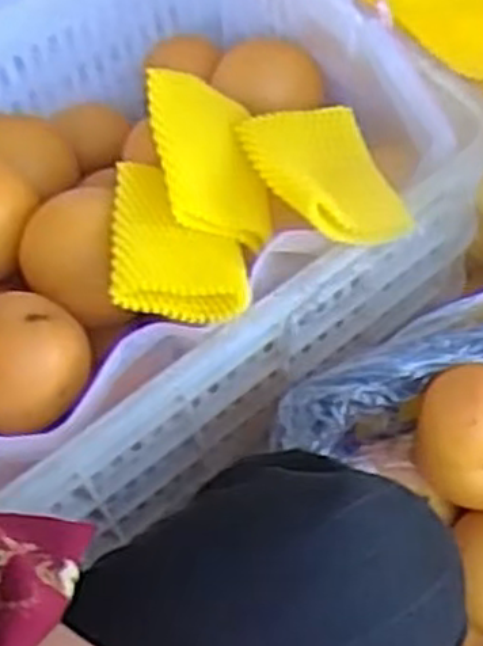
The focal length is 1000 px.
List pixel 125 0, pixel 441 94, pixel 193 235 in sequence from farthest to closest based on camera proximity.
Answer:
pixel 125 0
pixel 441 94
pixel 193 235

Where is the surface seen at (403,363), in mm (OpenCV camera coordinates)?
(100, 25, 609)

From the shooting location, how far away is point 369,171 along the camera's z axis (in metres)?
0.67

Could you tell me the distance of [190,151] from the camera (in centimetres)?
68.0

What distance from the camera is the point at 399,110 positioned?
74.0 cm

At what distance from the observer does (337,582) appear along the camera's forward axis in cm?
37.4

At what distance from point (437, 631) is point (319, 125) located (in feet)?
1.39

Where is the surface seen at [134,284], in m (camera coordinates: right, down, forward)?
(-0.061, -0.022, 0.603)

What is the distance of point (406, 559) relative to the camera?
0.37 m

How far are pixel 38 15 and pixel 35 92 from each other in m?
0.07

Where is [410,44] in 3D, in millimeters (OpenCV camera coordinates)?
(122, -198, 723)

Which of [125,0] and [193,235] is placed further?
[125,0]

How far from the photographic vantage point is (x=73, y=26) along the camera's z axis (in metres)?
0.80

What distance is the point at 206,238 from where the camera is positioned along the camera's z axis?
653 mm

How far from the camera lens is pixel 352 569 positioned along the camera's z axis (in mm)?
374

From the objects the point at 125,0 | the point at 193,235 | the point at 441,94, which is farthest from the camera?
the point at 125,0

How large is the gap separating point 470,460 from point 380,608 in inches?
9.21

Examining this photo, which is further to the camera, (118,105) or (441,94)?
(118,105)

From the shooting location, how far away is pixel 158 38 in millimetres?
841

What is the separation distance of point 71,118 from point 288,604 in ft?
1.77

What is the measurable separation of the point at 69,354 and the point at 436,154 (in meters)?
0.29

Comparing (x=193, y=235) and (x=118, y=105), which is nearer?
(x=193, y=235)

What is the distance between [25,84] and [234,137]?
0.21 m
